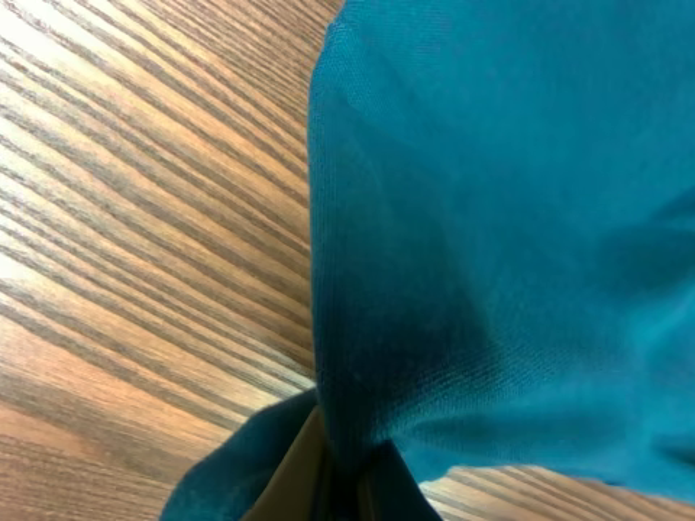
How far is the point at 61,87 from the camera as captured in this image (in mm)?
139

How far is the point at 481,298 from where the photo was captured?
195 mm

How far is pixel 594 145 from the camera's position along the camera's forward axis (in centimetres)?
19.4

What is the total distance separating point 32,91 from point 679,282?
0.268 metres

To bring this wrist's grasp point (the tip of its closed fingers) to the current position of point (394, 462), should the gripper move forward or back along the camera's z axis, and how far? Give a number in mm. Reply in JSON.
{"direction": "back", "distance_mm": 26}

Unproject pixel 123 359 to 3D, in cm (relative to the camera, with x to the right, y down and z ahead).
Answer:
(-8.1, 3.6, 17.0)

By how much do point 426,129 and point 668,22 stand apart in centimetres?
10.7

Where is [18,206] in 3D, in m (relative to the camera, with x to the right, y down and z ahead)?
(-0.102, -0.017, 0.145)

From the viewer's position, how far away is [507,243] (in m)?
0.197

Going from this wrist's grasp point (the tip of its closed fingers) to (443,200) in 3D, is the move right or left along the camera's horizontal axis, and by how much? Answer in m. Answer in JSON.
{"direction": "right", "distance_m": 0.038}

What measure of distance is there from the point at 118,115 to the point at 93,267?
51mm

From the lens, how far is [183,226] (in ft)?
0.530

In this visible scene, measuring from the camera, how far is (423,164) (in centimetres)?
17.7

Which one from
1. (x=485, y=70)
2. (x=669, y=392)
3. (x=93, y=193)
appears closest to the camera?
(x=93, y=193)

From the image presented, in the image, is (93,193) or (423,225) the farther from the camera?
(423,225)

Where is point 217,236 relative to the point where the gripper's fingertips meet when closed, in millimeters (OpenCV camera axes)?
(-45, -42, 71)

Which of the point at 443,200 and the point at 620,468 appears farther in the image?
the point at 620,468

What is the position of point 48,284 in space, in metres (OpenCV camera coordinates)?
(-0.099, 0.008, 0.154)

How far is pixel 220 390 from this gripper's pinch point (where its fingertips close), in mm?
104

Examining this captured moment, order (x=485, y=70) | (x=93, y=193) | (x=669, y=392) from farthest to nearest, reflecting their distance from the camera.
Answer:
(x=669, y=392) → (x=485, y=70) → (x=93, y=193)

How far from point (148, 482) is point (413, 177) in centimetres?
16.1

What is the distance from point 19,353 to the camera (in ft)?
0.519

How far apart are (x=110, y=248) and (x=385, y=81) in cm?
11.0

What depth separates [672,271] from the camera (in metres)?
0.217

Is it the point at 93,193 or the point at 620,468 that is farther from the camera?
the point at 620,468

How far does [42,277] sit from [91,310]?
0.019m

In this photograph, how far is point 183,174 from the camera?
0.157m
